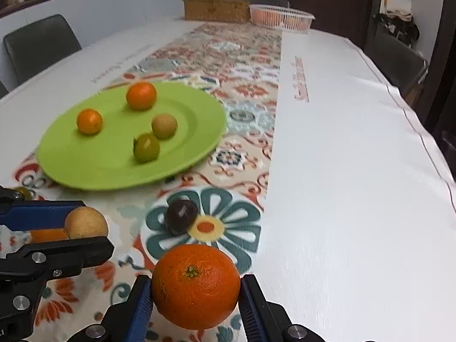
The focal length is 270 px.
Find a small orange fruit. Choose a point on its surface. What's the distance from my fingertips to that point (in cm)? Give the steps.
Where the fingertips would meet: pixel (198, 283), depth: about 12.9 cm
Small orange fruit: pixel (195, 282), depth: about 10.3 cm
Forward = object depth - fingertip depth = 10.3 - 12.9 = -2.6 cm
Right of the fingertips: about -0.1 cm
Down from the fingertips: about -0.8 cm
Straight-line distance = sqrt(forward^2 + right^2 + down^2) = sqrt((-2.6)^2 + (-0.1)^2 + (-0.8)^2) = 2.7 cm
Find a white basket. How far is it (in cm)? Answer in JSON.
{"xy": [264, 15], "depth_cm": 77.5}
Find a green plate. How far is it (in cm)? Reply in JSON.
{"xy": [100, 162], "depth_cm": 26.3}
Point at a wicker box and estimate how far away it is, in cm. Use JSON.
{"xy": [197, 9], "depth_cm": 84.4}
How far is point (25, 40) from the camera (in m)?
0.79
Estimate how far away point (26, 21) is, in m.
0.79
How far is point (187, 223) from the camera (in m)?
0.20
